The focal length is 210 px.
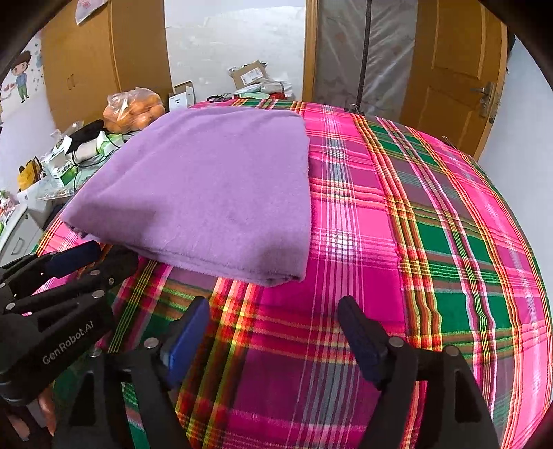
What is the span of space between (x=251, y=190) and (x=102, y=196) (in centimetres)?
13.1

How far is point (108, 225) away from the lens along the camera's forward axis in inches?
4.92

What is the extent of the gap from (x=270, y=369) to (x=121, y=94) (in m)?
1.062

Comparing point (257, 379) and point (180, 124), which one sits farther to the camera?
point (180, 124)

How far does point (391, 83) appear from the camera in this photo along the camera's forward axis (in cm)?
112.4

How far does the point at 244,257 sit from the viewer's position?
0.377ft

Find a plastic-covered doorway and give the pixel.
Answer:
[363,51]

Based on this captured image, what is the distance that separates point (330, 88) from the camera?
127.9cm

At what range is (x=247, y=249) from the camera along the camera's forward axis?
0.382 feet

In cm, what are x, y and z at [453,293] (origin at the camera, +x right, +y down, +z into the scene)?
(14.1, 4.0, 11.9)

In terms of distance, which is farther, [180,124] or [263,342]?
[180,124]

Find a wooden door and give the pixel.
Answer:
(456, 69)

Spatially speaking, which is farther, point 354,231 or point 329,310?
point 354,231

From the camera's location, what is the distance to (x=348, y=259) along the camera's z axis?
14.1cm

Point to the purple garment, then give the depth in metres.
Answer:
[207, 193], 0.134 metres

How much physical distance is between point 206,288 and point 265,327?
1.78 inches

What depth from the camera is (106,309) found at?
0.072 meters

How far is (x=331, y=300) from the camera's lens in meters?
0.123

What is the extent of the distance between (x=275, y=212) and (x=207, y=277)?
6.1 cm

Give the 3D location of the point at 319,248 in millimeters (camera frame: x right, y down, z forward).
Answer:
(32, 4, 148)
